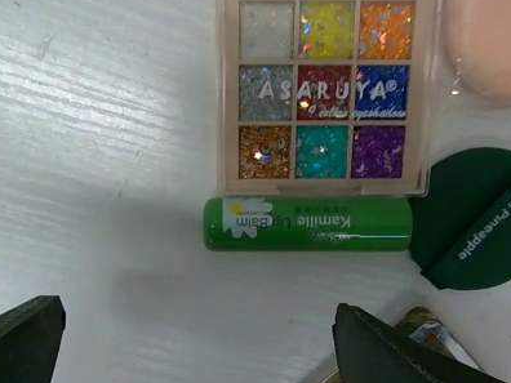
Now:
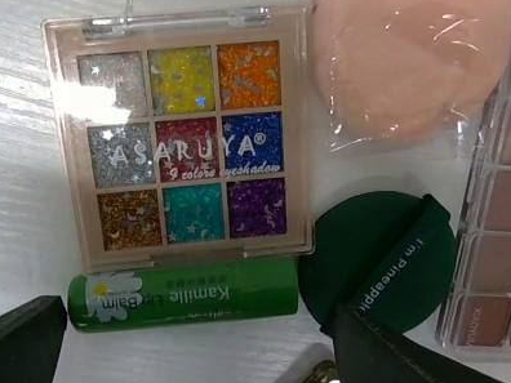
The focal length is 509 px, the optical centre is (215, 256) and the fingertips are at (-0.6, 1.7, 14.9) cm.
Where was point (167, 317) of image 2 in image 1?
[291, 240]
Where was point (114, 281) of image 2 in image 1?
[247, 204]
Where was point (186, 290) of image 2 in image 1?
[312, 216]
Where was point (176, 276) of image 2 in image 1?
[303, 204]
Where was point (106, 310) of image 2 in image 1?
[239, 227]
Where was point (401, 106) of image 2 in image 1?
out of view
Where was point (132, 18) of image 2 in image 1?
out of view
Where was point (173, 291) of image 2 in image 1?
[300, 216]
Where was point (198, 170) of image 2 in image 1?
[332, 110]
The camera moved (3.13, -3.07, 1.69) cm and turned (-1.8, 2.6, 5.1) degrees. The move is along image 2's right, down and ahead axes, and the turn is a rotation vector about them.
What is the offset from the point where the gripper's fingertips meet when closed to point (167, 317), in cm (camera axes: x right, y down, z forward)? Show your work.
In image 1: (291, 240)
Lens distortion: small
With the camera's turn undone = (291, 240) rotated by (1.8, -2.6, -5.1) degrees = (265, 218)
Parallax in y = 218 - 317 = -99 px
Pixels from centre = 218 - 256 = -38 px
Depth = (focal length × move down - pixels from centre × move ahead) / parallax = (509 × (-3.07) - (-38) × 1.69) / (-99) = (-1562.63 - (-64.22)) / (-99) = -1498.41 / (-99) = 15.1 cm
Right of the camera = (x - centre x) × depth / focal length = (167 - 215) × 15.1 / 509 = -1.4 cm
Down from the camera = (y - centre y) × depth / focal length = (317 - 256) × 15.1 / 509 = 1.8 cm
Offset = (right, down, depth) - fingertips = (-1.4, 1.8, 15.1) - (-0.6, 1.7, 14.9) = (-0.8, 0.1, 0.2) cm
If I closed now, would that point be between the fingertips? yes
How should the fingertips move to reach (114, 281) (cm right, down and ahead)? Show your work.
In image 1: (247, 204)
Lens distortion: small
With the camera's turn undone = (247, 204) rotated by (1.8, -2.6, -5.1) degrees = (218, 186)
Parallax in x = 218 - 114 = 104 px
Pixels from centre = 218 - 215 = 3 px
Depth = (focal length × move right - pixels from centre × move ahead) / parallax = (509 × 3.13 - 3 × 1.69) / 104 = (1593.17 - 5.07) / 104 = 1588.1 / 104 = 15.3 cm
Right of the camera = (x - centre x) × depth / focal length = (114 - 215) × 15.3 / 509 = -3.0 cm
Down from the camera = (y - centre y) × depth / focal length = (281 - 256) × 15.3 / 509 = 0.8 cm
Offset = (right, down, depth) - fingertips = (-3.0, 0.8, 15.3) - (-0.6, 1.7, 14.9) = (-2.4, -0.9, 0.4) cm
If I closed now, would that point be between the fingertips? maybe
